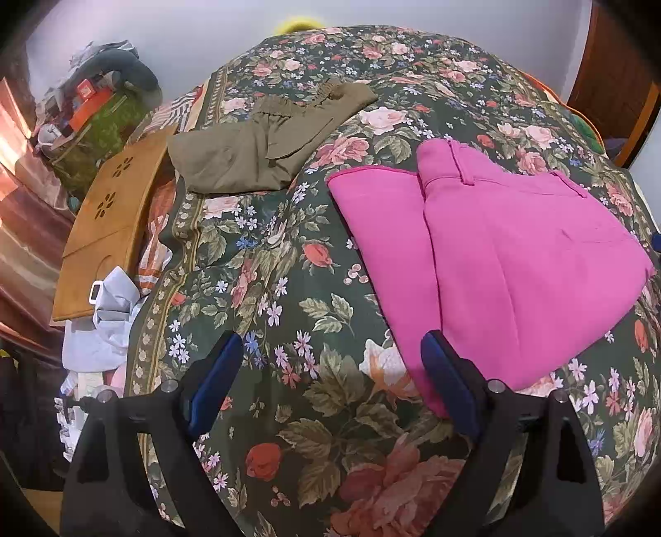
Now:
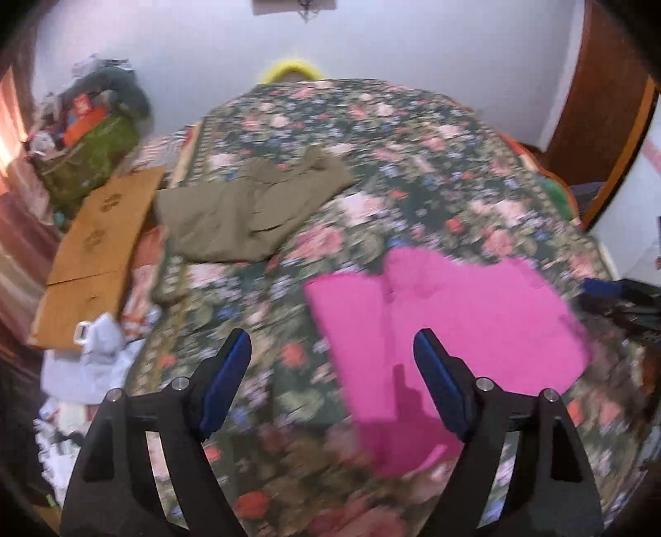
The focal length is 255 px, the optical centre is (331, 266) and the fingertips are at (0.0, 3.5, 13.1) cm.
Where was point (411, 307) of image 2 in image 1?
[450, 200]
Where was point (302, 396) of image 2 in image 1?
[326, 304]
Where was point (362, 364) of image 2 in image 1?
[399, 264]
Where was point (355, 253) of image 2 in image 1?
[383, 156]
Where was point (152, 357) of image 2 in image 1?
[161, 298]
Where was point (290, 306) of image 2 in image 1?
[310, 207]
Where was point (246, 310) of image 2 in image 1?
[264, 237]
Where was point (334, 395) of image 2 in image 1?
[367, 301]
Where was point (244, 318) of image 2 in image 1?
[262, 242]
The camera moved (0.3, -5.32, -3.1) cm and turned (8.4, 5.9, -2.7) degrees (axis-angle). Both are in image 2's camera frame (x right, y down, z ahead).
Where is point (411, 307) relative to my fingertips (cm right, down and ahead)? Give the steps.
Same point in image 1: (450, 200)
Lens distortion: too large to triangulate
Estimated depth ~ 20.6 cm
Right of the camera ~ 6.7 cm
Down from the camera ~ 3.5 cm
From the fingertips = (right, down, depth) - fingertips = (6.7, 3.5, 20.6) - (0.0, 3.5, 13.1) = (6.7, 0.0, 7.5) cm
Between the fingers? no
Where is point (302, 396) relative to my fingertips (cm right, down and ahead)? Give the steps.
Same point in image 1: (326, 304)
Lens distortion: too large to triangulate
Estimated depth ~ 16.7 cm
Right of the camera ~ -2.1 cm
Down from the camera ~ 9.4 cm
From the fingertips = (right, down, depth) - fingertips = (-2.1, 9.4, 16.7) - (0.0, 3.5, 13.1) = (-2.1, 5.9, 3.6) cm
Between the fingers? no
